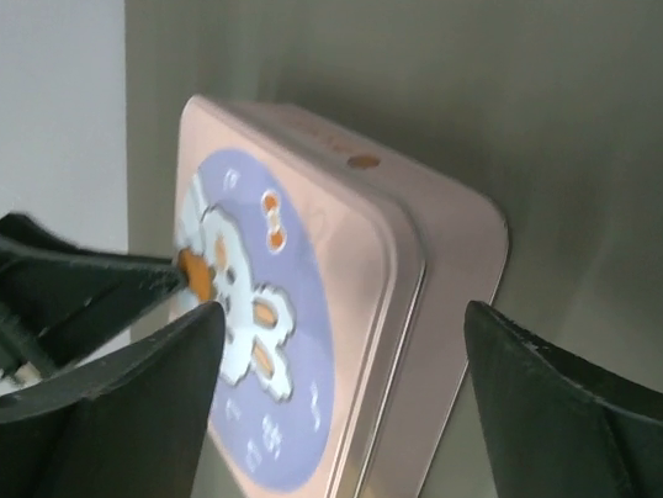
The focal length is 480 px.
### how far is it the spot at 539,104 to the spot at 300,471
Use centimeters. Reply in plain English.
It comes to 16.5 cm.

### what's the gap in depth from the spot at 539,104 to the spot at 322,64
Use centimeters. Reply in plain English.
by 9.4 cm

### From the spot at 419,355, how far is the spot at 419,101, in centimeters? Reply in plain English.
10.3 cm

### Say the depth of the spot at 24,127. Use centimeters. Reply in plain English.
I'd say 58.7 cm.

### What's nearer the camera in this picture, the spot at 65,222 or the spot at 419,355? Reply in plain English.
It looks like the spot at 419,355 is nearer.

